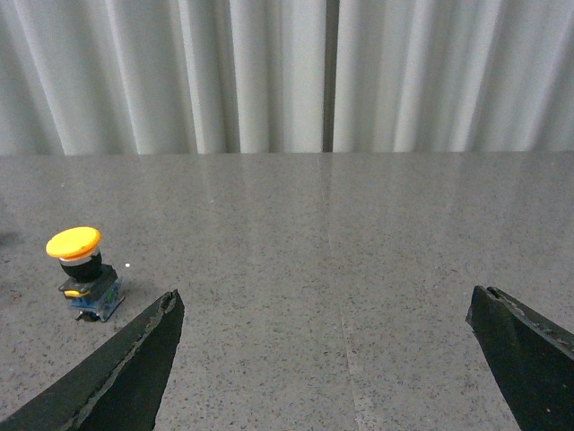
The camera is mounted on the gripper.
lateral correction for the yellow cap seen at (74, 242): Left
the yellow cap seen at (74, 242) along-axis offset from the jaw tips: 16 centimetres
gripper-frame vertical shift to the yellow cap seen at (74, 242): 9 centimetres down
